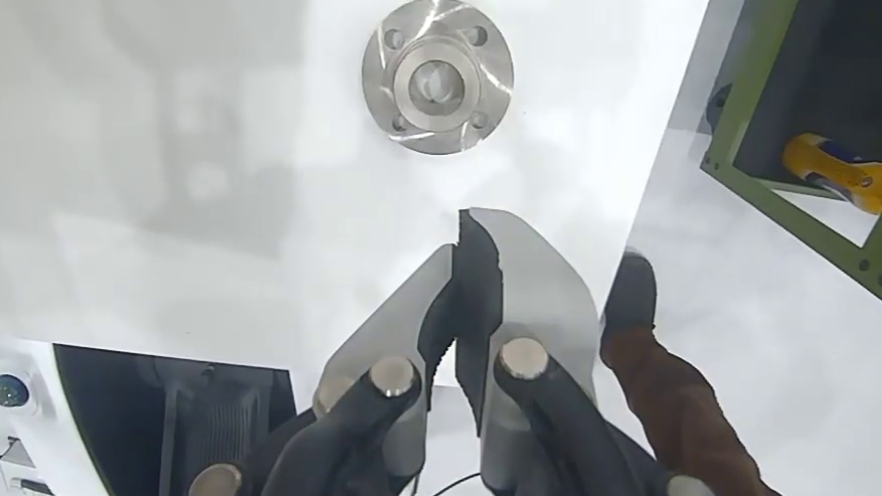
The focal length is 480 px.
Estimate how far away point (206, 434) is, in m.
0.71
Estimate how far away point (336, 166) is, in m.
0.20
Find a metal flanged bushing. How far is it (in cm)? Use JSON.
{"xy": [435, 65], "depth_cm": 18.0}
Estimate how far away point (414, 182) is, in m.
0.21
